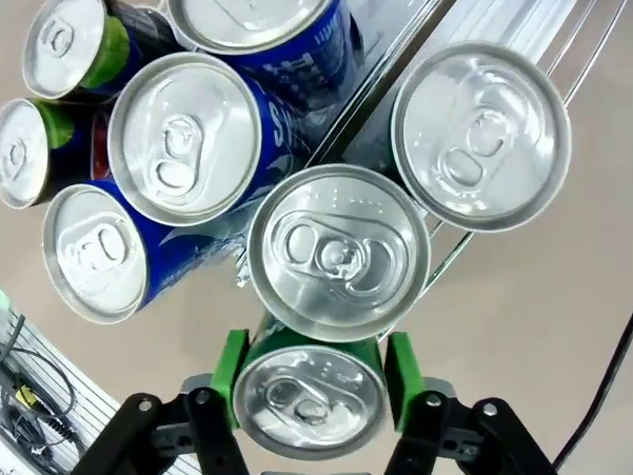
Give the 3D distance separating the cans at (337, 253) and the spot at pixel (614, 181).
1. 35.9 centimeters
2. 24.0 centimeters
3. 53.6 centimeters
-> 2.
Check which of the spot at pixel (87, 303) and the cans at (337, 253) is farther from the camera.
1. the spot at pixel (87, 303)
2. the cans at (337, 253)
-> 1.
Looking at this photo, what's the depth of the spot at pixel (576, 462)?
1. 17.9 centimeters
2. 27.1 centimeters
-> 2.
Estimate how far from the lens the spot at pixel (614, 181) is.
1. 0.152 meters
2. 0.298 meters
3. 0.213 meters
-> 3.
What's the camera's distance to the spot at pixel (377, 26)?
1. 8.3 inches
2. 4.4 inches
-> 1.
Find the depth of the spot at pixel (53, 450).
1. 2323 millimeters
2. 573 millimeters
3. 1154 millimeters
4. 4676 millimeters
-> 2.
